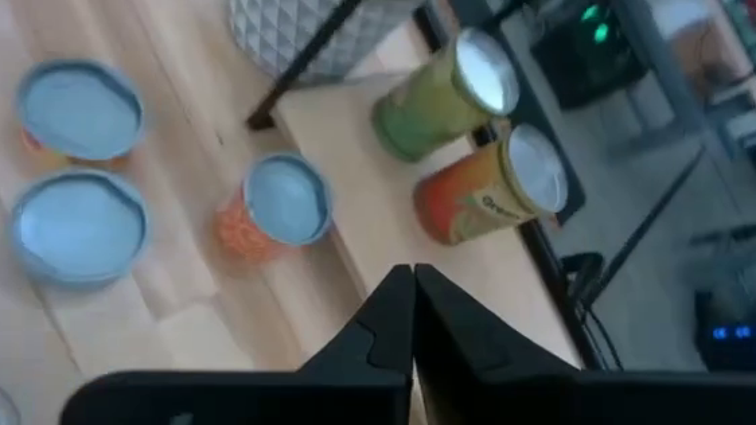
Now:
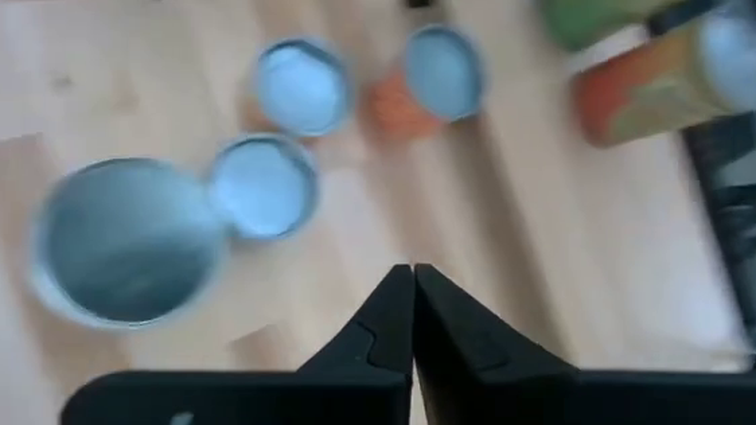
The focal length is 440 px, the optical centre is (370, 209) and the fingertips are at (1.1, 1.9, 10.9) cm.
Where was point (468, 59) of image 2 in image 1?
[312, 181]
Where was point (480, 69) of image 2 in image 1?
[325, 189]
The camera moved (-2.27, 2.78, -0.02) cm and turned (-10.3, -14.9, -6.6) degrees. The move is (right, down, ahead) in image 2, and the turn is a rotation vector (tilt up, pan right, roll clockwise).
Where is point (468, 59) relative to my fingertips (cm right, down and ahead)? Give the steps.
Match in image 1: (312, 181)
Lens distortion: small
Corrected for the turn = (312, 181) rotated by (10.3, 14.9, 6.6) degrees = (436, 99)
Parallax in y = 99 - 59 = 40 px
Pixels from centre = 99 - 209 = -110 px
Depth = (focal length * move down - pixels from centre * move ahead) / parallax = (440 * 2.78 - (-110) * (-0.02)) / 40 = (1223.2 - 2.2) / 40 = 1221 / 40 = 30.5 cm
Right of the camera = (x - centre x) * depth / focal length = (468 - 370) * 30.5 / 440 = 6.8 cm
Down from the camera = (y - centre y) * depth / focal length = (59 - 209) * 30.5 / 440 = -10.4 cm
From the fingertips = (right, down, depth) - fingertips = (6.8, -10.4, 30.5) - (1.1, 1.9, 10.9) = (5.7, -12.3, 19.6) cm
Would closing now pinch that exact spot? no
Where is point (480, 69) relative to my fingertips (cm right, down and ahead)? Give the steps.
Match in image 1: (325, 189)
Lens distortion: small
Corrected for the turn = (325, 189) rotated by (10.3, 14.9, 6.6) degrees = (448, 109)
Parallax in y = 109 - 69 = 40 px
Pixels from centre = 109 - 209 = -100 px
Depth = (focal length * move down - pixels from centre * move ahead) / parallax = (440 * 2.78 - (-100) * (-0.02)) / 40 = (1223.2 - 2) / 40 = 1221.2 / 40 = 30.5 cm
Right of the camera = (x - centre x) * depth / focal length = (480 - 370) * 30.5 / 440 = 7.6 cm
Down from the camera = (y - centre y) * depth / focal length = (69 - 209) * 30.5 / 440 = -9.7 cm
From the fingertips = (right, down, depth) - fingertips = (7.6, -9.7, 30.5) - (1.1, 1.9, 10.9) = (6.5, -11.6, 19.6) cm
Would closing now pinch that exact spot? no
